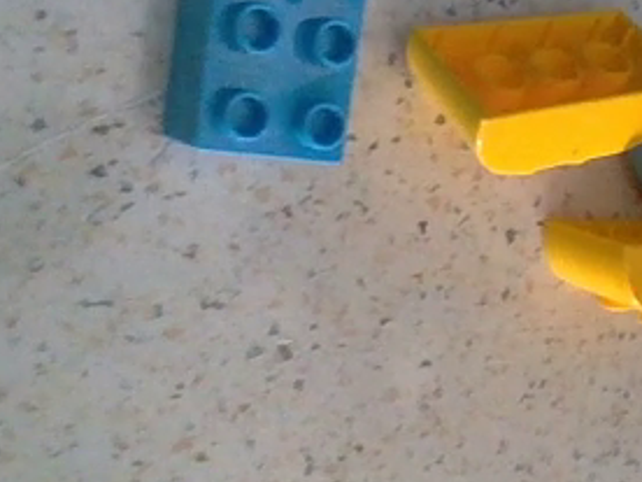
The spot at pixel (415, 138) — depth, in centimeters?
21.5
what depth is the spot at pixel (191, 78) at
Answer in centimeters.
17.4
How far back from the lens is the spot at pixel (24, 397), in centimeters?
18.7
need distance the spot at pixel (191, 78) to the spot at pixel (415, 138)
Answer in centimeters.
6.2
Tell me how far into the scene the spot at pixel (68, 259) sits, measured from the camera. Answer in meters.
0.185
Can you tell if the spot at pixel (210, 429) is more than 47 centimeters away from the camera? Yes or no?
No.
